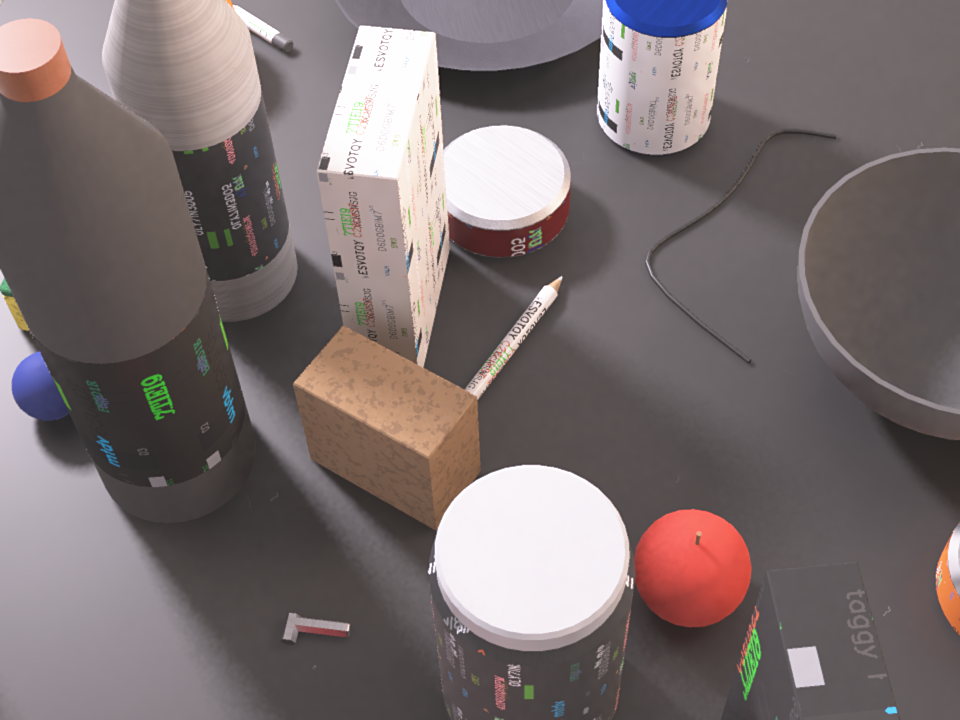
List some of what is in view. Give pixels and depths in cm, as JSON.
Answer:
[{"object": "box", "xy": [388, 190], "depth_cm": 70.8}]

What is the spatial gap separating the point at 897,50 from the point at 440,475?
1.545 feet

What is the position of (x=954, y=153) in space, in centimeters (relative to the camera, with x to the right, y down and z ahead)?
(27.3, -11.9, 83.8)

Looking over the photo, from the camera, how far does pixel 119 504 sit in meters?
0.803

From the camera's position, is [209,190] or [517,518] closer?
[517,518]

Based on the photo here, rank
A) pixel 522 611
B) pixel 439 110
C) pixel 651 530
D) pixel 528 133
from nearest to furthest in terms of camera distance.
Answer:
1. pixel 522 611
2. pixel 651 530
3. pixel 439 110
4. pixel 528 133

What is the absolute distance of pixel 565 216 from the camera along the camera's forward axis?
902 millimetres

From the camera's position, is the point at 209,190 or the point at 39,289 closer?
the point at 39,289

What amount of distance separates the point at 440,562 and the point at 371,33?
296 mm

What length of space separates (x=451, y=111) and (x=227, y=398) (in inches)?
12.06

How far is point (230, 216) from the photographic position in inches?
31.55

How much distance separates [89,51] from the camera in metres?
1.012

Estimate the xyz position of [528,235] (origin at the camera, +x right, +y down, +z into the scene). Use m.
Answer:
(0.029, -0.075, 0.881)

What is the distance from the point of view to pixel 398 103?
0.729 meters

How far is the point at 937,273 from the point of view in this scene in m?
0.872

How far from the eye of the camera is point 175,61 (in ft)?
2.340

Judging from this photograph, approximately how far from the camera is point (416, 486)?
0.763m

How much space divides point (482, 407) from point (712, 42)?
0.260m
